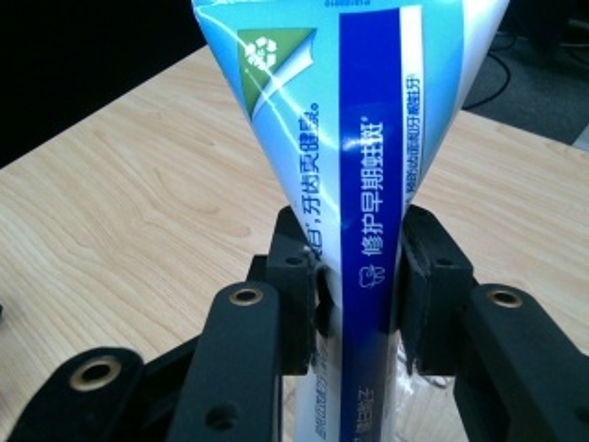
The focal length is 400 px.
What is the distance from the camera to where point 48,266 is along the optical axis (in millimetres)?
345

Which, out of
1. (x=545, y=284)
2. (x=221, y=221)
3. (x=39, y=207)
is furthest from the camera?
(x=39, y=207)

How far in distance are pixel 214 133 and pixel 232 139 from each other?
0.03 meters

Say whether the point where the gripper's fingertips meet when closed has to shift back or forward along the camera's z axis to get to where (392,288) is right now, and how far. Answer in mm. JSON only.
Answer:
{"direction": "back", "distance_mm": 27}

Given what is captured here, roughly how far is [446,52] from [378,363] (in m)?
0.07

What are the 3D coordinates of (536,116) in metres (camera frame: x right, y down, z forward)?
(0.796, -0.343, 1.260)

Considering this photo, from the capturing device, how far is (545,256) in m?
0.28

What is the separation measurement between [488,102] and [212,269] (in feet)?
4.39

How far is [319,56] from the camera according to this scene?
0.08 m

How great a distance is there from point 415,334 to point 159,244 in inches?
11.61

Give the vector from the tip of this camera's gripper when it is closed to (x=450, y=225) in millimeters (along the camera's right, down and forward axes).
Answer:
(106, -3, 194)

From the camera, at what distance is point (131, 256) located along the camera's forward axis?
1.105 ft

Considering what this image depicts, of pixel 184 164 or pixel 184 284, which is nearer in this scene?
pixel 184 284

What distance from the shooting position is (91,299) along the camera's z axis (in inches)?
12.48

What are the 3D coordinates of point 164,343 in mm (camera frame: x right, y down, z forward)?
(-90, 85, 283)

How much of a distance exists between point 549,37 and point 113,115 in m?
1.35

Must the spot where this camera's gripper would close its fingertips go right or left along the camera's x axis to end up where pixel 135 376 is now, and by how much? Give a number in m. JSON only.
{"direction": "left", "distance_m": 0.039}

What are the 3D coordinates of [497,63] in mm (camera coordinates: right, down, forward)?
(777, -602, 1473)

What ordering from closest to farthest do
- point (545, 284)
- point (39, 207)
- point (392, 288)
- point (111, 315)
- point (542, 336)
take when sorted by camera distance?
point (542, 336)
point (392, 288)
point (545, 284)
point (111, 315)
point (39, 207)

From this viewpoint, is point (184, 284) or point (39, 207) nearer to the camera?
point (184, 284)

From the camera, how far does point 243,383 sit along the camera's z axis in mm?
53

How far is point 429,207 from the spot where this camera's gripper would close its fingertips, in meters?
0.23

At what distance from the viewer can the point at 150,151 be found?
1.385 ft

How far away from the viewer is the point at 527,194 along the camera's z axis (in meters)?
0.31

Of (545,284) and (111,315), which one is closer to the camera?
(545,284)

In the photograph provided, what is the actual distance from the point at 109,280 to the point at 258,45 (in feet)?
0.96

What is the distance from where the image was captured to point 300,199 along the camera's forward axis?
83 millimetres
